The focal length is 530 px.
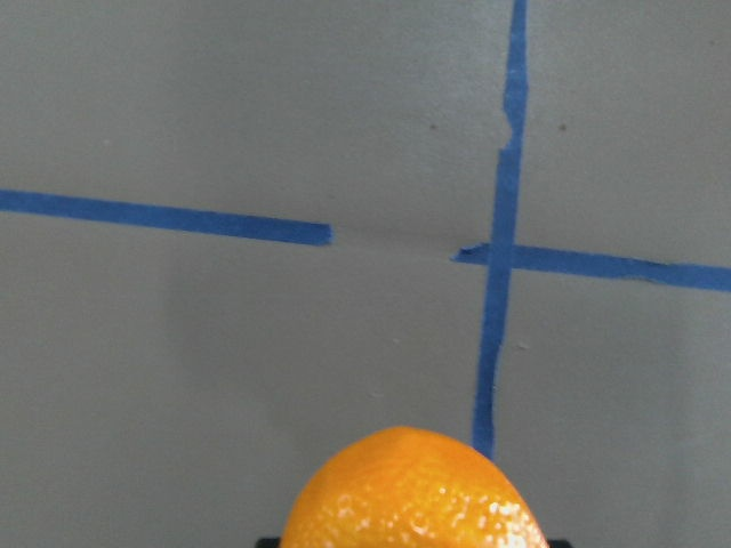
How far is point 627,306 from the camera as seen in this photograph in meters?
0.221

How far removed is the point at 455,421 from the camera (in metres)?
0.220

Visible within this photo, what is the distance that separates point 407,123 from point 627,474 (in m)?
0.173

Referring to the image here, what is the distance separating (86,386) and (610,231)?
0.236m

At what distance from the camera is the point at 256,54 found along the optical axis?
0.776 feet

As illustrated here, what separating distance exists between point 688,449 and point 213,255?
21.5cm

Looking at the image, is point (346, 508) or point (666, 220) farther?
point (666, 220)

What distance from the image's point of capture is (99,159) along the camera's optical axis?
237 mm

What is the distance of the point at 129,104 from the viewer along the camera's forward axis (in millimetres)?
238

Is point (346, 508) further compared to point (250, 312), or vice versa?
point (250, 312)

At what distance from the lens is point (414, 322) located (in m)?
0.225

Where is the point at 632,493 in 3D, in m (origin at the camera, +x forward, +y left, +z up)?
(0.215, -0.108, -0.091)

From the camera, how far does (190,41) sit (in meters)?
0.239

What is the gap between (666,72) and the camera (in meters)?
0.227

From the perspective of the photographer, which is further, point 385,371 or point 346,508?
point 385,371

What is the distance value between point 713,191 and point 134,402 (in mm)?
263

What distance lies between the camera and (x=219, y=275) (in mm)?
230

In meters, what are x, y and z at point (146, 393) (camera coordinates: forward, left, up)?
(0.229, 0.095, -0.052)

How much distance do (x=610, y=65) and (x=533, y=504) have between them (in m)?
0.189

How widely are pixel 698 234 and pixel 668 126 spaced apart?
4.8 cm

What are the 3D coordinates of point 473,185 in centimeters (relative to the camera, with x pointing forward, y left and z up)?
(22.7, -4.6, 3.7)
